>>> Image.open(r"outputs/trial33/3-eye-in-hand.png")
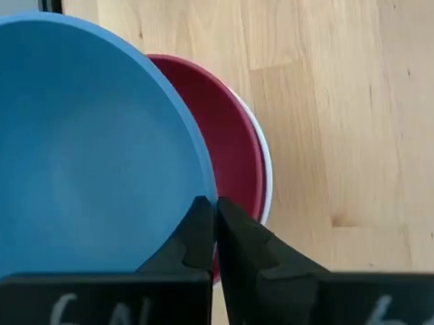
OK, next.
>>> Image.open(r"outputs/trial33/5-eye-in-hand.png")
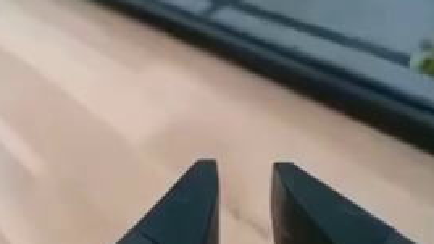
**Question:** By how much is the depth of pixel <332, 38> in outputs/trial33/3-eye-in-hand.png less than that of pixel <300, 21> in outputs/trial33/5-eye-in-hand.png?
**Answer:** 2178 mm.

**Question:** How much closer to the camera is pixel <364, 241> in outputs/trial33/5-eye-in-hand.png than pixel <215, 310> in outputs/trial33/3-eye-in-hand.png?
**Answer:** 178 mm.

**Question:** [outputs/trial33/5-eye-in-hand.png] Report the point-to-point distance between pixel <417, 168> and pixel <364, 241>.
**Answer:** Approximately 226 mm.

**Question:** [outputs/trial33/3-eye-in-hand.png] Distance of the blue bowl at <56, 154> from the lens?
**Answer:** Approximately 144 mm.

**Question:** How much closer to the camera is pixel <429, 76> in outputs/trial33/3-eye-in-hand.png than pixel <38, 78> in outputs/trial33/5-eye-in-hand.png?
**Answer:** 200 mm.

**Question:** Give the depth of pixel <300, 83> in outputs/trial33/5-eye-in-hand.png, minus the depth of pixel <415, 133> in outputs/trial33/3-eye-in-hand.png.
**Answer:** 144 mm.

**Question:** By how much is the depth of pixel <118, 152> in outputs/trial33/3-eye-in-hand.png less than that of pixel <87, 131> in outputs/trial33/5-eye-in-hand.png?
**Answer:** 202 mm.

